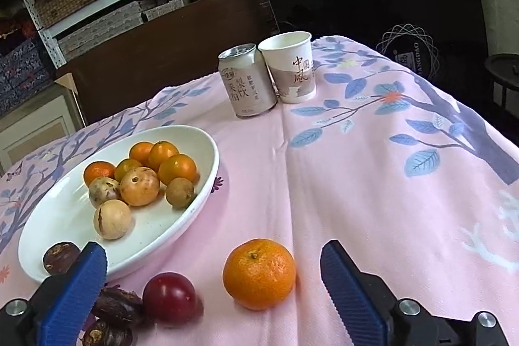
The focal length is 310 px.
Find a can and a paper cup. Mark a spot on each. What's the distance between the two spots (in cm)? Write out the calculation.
Can: pixel (241, 65), depth ≈ 38.0 cm
Paper cup: pixel (288, 51), depth ≈ 35.1 cm
Gap across the image ≈ 5.7 cm
Depth gap = 38.0 - 35.1 = 2.9 cm
Distance = sqrt(gap across the image^2 + depth gap^2) = sqrt(5.7^2 + 2.9^2) = 6.4 cm
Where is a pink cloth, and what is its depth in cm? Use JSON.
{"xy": [382, 166], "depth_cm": 23.1}
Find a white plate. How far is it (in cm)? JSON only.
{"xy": [62, 215], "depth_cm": 36.6}
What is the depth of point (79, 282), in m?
0.087
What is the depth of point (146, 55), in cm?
113.7
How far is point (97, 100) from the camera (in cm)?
121.0
